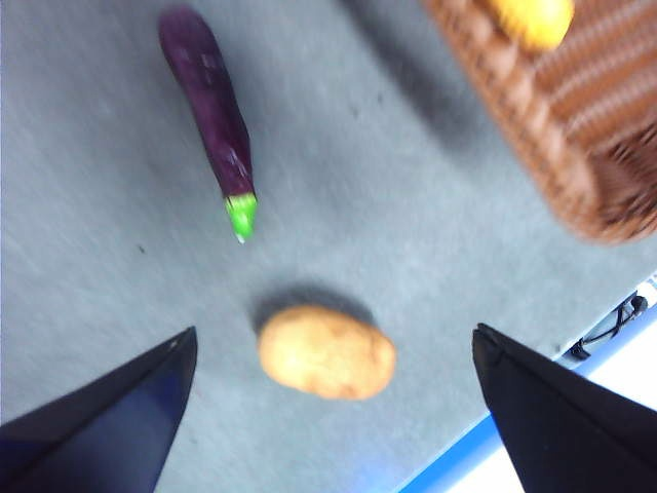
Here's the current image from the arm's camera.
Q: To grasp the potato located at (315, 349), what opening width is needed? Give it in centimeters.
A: 5.2
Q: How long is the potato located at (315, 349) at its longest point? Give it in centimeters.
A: 9.0
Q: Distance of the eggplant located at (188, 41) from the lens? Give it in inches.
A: 12.5
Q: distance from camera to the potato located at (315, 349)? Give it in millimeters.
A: 290
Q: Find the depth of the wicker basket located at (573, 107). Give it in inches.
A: 11.4
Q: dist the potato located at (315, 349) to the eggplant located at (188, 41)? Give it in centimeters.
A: 22.3
